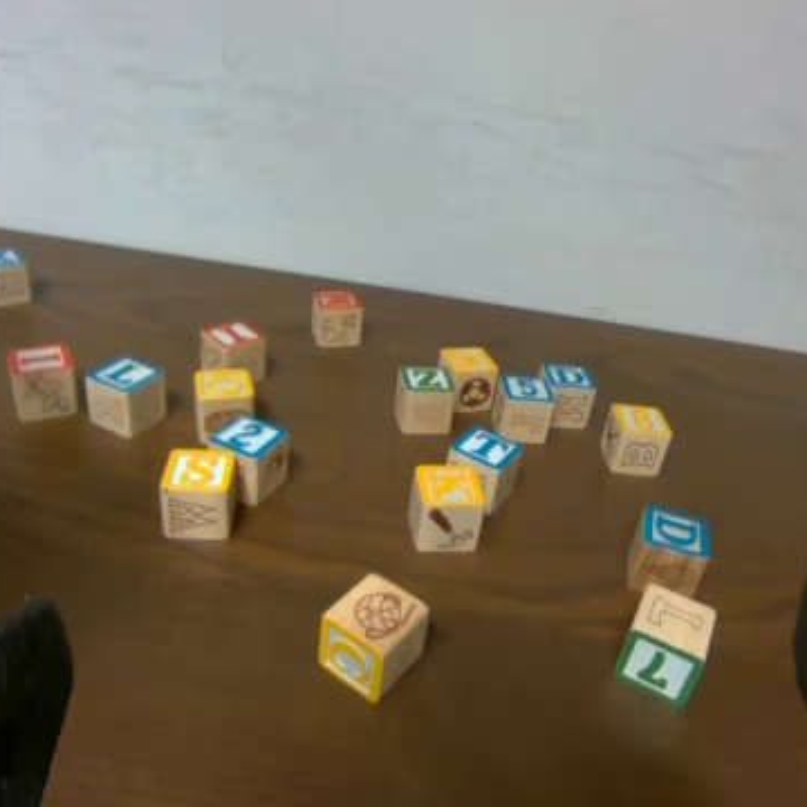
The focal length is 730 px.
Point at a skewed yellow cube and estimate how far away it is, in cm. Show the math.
Location: (196, 489)
Opposite edges: (198, 449), (198, 539)
Size in pixels = 539 − 449 = 90 px
Physical size ≈ 4.1 cm
Distance from the camera = focal length × physical size ÷ size in pixels = 730 × 4.1 ÷ 90 = 33.3 cm
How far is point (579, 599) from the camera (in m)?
0.337
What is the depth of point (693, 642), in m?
0.282
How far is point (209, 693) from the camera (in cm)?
27.0
